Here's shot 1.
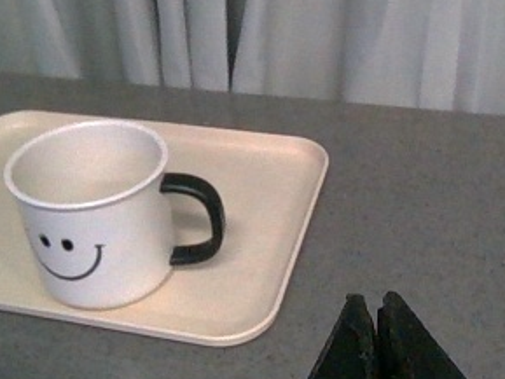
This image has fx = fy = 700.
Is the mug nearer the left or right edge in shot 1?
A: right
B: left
B
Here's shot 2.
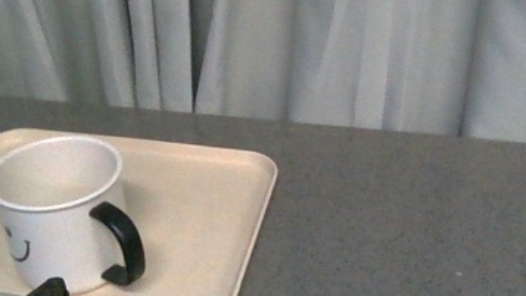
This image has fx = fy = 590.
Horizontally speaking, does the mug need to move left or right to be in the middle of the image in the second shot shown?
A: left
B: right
B
